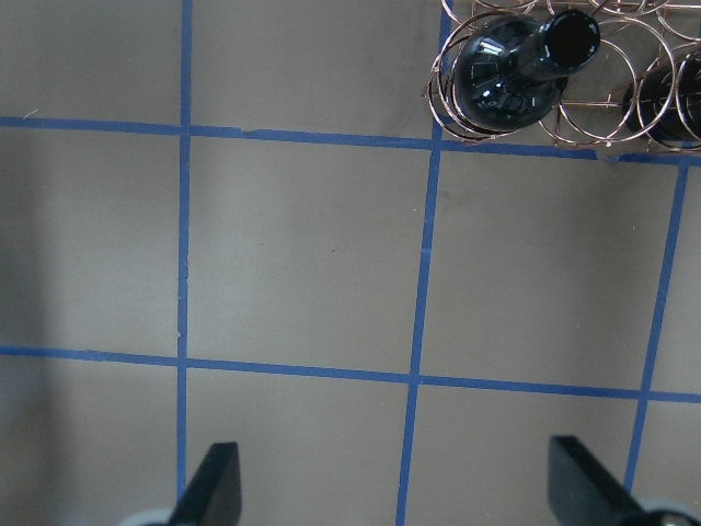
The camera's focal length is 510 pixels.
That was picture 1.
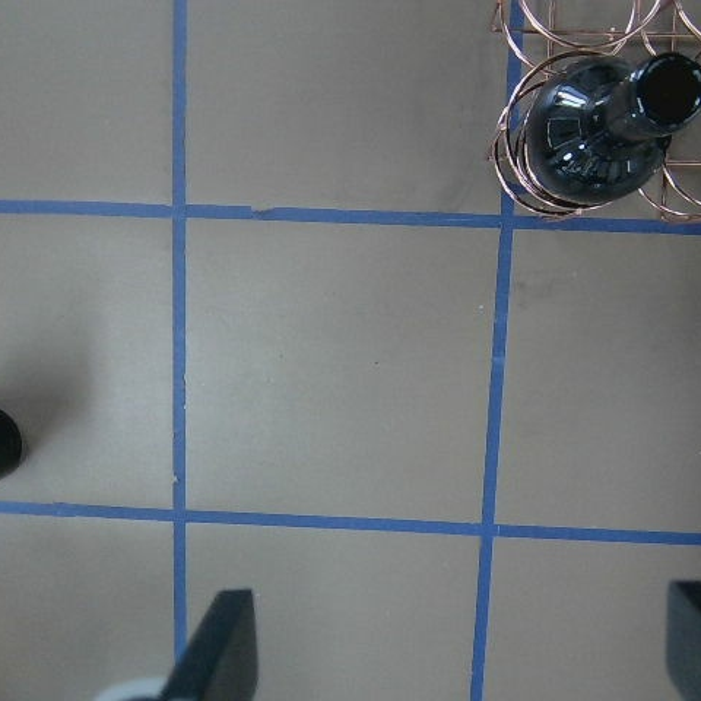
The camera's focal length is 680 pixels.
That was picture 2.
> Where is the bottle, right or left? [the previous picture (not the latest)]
Right.
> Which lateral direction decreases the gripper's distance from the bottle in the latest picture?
Right.
